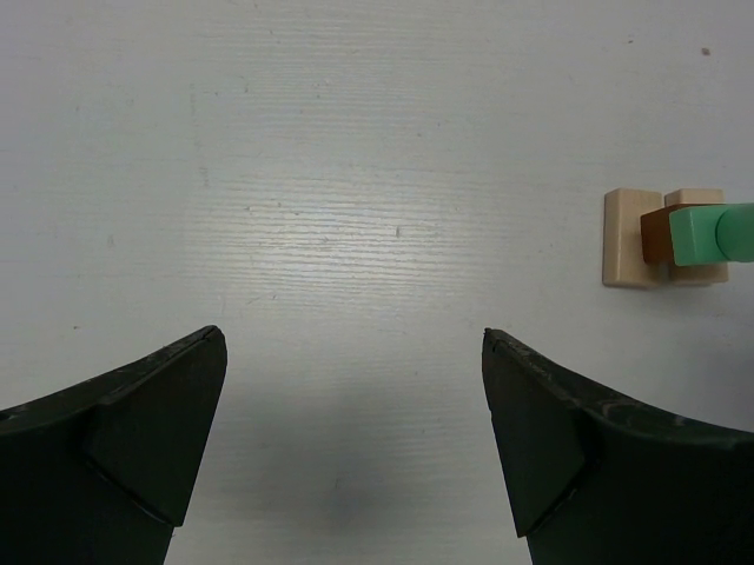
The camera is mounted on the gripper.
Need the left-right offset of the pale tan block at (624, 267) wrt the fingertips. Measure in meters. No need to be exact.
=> 0.16 m to the right
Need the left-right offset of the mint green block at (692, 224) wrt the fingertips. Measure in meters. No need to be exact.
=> 0.17 m to the right
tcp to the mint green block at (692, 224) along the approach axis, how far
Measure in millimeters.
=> 97 mm
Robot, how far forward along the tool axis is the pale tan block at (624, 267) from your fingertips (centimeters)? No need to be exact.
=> 11 cm
